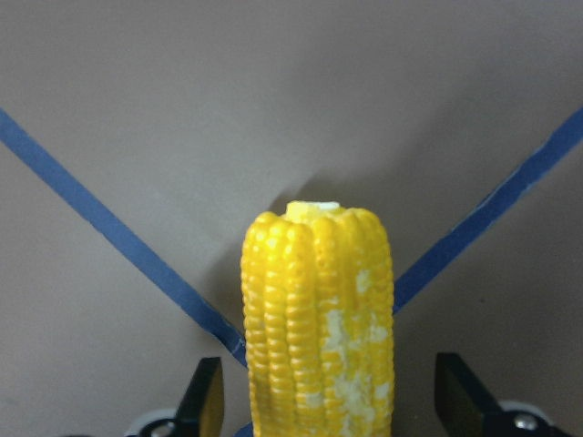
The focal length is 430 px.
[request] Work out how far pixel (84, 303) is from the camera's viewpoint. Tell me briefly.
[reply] The depth of pixel (84, 303) is 19.4 centimeters.
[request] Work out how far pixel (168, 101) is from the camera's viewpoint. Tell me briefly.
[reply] The depth of pixel (168, 101) is 17.6 centimeters.
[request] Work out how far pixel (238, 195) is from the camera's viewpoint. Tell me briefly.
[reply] The depth of pixel (238, 195) is 18.3 centimeters.
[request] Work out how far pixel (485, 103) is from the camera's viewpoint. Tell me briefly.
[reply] The depth of pixel (485, 103) is 17.3 centimeters.
